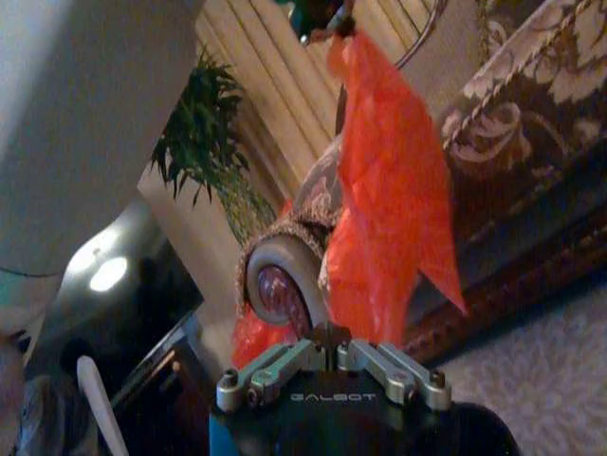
Operator: Give me the depth of the surface at (566, 154).
Robot: roughly 0.56 metres
Operator: Is the camera closer to the surface at (175, 328) than to the surface at (284, 151)? Yes or no?
Robot: yes
Operator: Which has the lower depth value, the surface at (222, 172) or the surface at (292, 162)?
Robot: the surface at (222, 172)
